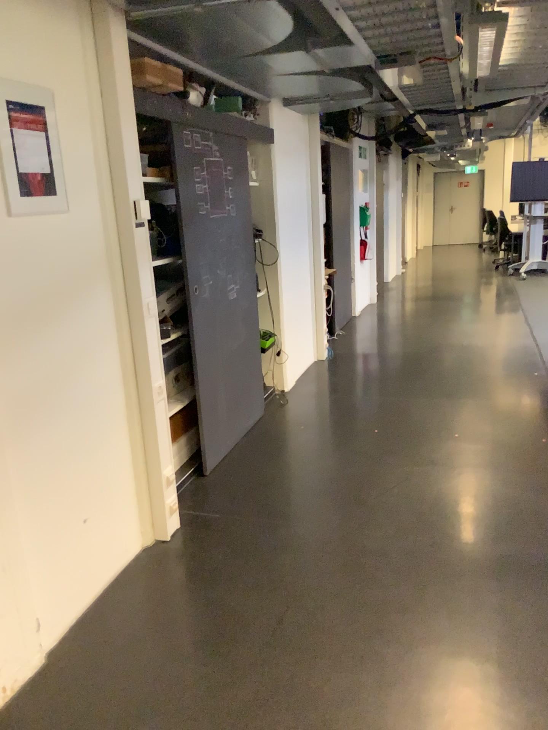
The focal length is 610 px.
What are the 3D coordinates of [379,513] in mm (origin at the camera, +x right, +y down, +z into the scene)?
(505, 728, 2926)

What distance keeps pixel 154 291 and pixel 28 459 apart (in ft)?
4.96

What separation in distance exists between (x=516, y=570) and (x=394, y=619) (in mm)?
597

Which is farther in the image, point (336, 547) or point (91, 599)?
point (336, 547)

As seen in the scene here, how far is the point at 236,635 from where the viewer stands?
215 centimetres

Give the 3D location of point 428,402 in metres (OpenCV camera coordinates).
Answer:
(1.12, 0.29, 4.44)

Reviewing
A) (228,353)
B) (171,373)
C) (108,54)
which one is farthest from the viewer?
(228,353)

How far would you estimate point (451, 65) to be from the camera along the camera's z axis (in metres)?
2.99

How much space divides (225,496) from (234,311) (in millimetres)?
1237

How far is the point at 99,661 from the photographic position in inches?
81.2

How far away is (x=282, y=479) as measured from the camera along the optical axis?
3.35m

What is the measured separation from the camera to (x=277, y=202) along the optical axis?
4.65 m

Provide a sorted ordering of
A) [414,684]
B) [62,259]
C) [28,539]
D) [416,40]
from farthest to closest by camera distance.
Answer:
[416,40] > [62,259] > [28,539] > [414,684]

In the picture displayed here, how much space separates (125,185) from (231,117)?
1520 mm

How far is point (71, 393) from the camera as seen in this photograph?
7.36 feet

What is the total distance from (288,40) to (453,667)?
2613 millimetres

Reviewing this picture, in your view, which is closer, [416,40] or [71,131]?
[71,131]

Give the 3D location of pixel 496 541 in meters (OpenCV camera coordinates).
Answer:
(0.96, 0.78, 2.62)

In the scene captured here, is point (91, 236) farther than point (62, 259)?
Yes

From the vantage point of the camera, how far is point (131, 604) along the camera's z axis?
7.72 ft

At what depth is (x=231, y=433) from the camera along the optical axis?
3867 millimetres

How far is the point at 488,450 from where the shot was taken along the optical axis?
140 inches

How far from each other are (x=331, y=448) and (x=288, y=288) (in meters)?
1.61
